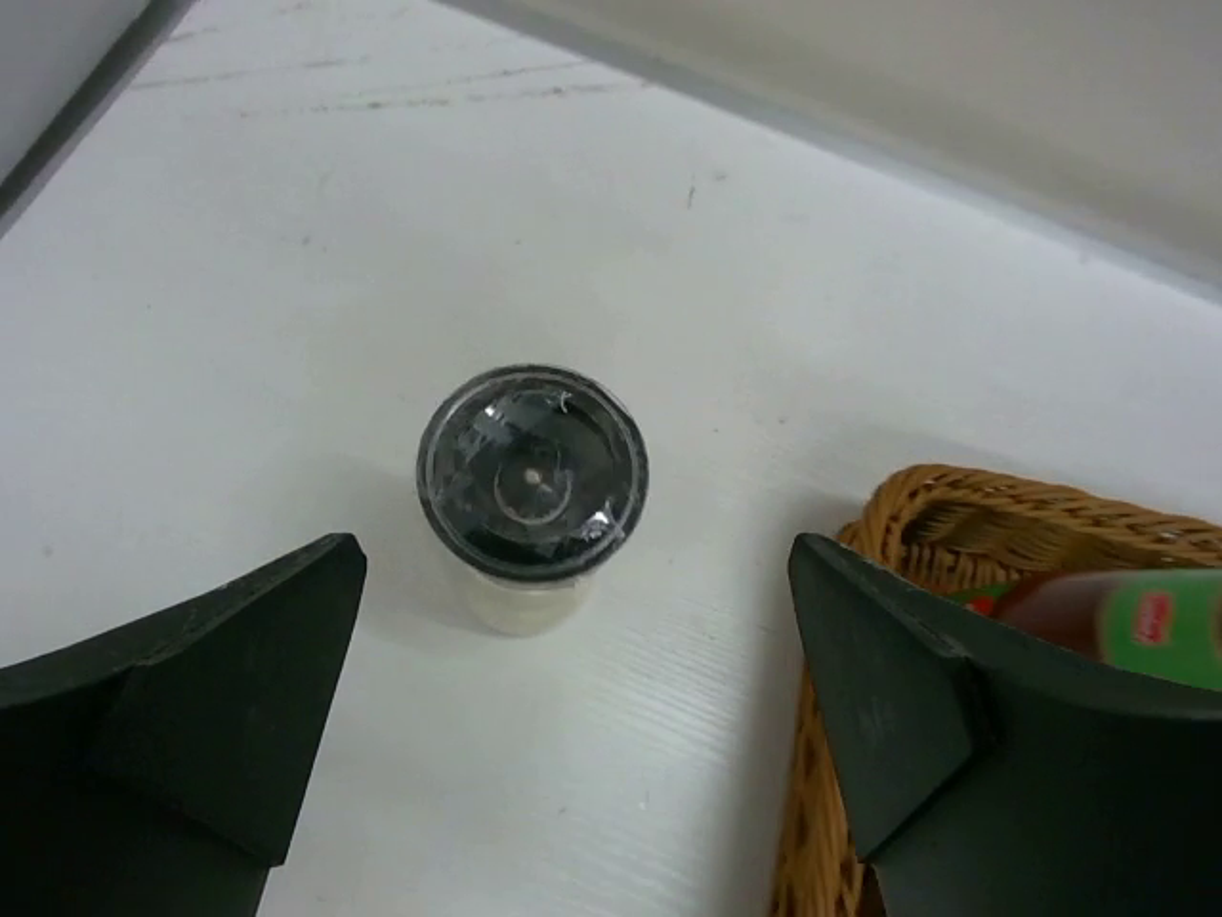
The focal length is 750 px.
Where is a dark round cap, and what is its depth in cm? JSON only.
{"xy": [531, 467], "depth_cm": 20.2}
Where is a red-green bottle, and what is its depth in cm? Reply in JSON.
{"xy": [1152, 621], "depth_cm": 18.8}
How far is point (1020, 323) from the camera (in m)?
0.397
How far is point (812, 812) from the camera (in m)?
0.264
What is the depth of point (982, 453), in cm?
36.8
